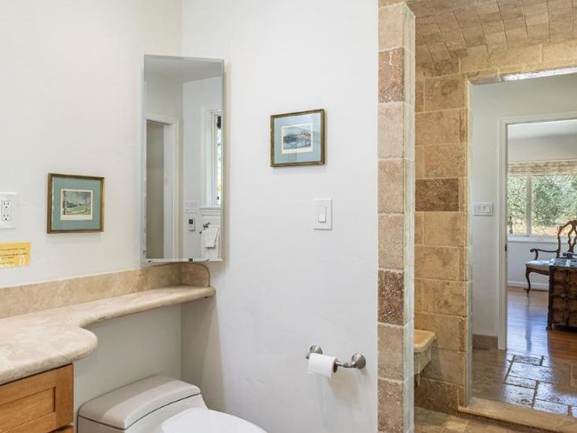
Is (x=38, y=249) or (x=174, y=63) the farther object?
(x=174, y=63)

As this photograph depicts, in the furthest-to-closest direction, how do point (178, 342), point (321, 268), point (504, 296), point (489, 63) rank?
point (504, 296) → point (489, 63) → point (178, 342) → point (321, 268)

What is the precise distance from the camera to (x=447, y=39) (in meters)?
2.98

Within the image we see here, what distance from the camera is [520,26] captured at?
282 cm

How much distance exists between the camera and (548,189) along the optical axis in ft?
26.7

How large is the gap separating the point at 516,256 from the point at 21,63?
835cm

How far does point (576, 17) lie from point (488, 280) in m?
2.53

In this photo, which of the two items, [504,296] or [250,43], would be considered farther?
[504,296]

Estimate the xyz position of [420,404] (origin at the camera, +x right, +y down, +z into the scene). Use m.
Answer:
(0.84, 1.23, 3.35)

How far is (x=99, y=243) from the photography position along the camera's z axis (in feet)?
6.63

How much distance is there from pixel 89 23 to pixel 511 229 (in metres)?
8.04

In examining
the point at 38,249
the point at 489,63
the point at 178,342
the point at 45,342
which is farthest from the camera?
the point at 489,63

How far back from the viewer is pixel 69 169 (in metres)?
1.88

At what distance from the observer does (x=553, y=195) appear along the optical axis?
811 centimetres

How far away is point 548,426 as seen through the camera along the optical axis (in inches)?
119

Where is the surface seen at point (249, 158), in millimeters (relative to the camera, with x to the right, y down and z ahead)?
(-192, -274, 2271)

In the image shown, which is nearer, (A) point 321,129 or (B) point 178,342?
(A) point 321,129

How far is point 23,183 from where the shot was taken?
5.60 ft

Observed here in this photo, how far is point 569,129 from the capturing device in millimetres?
7619

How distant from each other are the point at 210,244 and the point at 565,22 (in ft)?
7.34

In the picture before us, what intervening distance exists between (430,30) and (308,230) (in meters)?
1.51

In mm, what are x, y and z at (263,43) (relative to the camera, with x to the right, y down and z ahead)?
(-124, -802, 2216)

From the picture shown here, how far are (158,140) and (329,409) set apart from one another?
4.63ft
